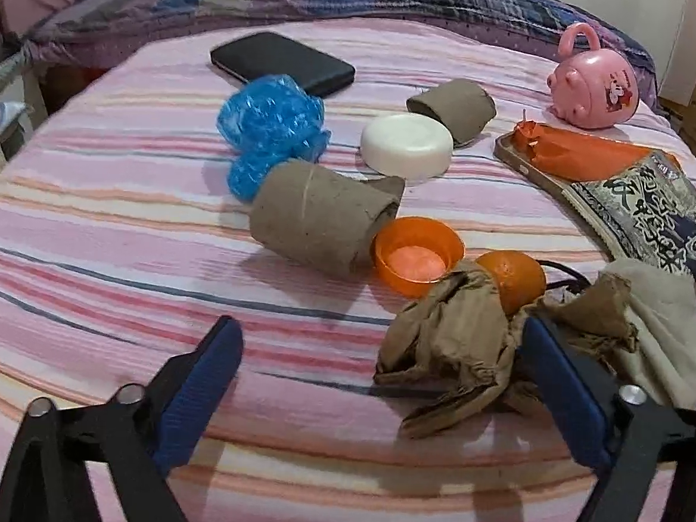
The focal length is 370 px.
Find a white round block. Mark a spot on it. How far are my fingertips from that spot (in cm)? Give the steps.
Where the fingertips would meet: pixel (378, 315), depth: about 13.1 cm
White round block: pixel (404, 145), depth: about 22.0 cm
Ahead = object depth - fingertip depth = 22.0 - 13.1 = 8.9 cm
Right of the fingertips: about 1.6 cm
Down from the fingertips: about -7.9 cm
Straight-line distance = sqrt(ahead^2 + right^2 + down^2) = sqrt(8.9^2 + 1.6^2 + (-7.9)^2) = 12.0 cm
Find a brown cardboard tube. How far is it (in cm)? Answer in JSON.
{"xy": [312, 215], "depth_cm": 14.7}
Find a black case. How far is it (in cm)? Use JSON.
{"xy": [262, 53], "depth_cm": 32.4}
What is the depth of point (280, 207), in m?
0.15
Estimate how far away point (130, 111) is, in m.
0.26
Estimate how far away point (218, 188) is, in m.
0.20
